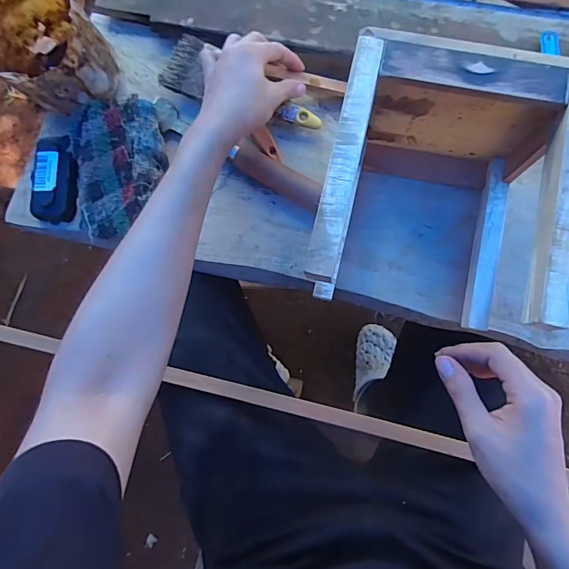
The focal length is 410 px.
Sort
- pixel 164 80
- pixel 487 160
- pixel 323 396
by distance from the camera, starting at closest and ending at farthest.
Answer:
1. pixel 487 160
2. pixel 164 80
3. pixel 323 396

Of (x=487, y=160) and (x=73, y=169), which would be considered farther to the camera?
(x=73, y=169)

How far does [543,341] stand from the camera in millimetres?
452

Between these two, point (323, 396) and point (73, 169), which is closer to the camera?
point (73, 169)

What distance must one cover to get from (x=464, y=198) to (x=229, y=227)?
0.285 meters

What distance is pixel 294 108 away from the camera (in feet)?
1.621

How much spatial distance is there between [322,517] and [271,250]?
0.979 feet

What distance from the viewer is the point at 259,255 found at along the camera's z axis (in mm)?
507

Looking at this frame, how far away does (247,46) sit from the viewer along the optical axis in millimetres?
419

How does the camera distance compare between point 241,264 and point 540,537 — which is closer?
point 540,537

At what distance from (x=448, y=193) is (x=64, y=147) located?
18.55 inches

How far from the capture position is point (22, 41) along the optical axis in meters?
0.515

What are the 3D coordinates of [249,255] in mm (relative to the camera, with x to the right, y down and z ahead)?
(-42, -37, 508)

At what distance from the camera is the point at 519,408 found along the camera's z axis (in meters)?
0.307

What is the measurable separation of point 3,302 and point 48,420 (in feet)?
3.944

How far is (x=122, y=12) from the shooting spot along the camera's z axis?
530 millimetres

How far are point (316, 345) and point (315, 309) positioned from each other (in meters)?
0.097

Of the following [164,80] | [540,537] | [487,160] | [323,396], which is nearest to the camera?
[540,537]

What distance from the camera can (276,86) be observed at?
0.439 m

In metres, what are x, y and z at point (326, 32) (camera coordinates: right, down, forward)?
(0.052, -0.308, 0.486)

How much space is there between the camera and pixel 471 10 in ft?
1.570

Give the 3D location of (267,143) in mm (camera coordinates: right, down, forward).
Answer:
(-20, -176, 507)

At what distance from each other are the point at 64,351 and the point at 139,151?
27.0cm
